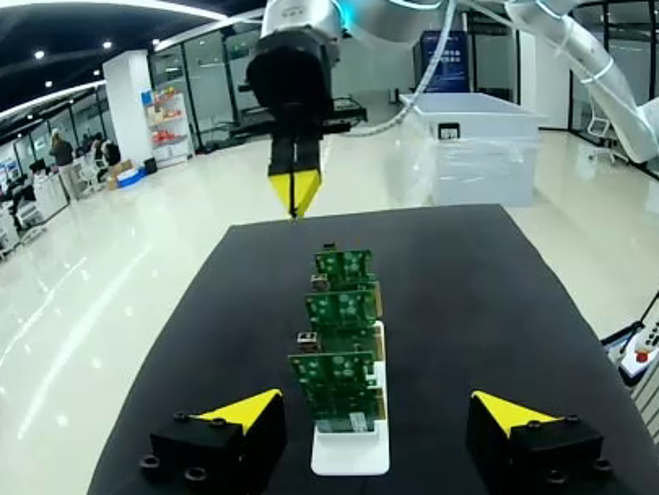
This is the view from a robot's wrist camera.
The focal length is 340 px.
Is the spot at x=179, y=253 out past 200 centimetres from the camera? Yes.
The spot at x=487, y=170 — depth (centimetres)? Approximately 231.6 centimetres.
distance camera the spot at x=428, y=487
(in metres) Looks like 0.260 metres.
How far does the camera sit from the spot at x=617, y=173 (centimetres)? Maybe 310.1 centimetres.
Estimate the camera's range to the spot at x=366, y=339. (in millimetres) 336 millimetres, roughly.
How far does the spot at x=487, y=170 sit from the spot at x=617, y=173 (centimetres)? About 254.6 centimetres, straight-line.
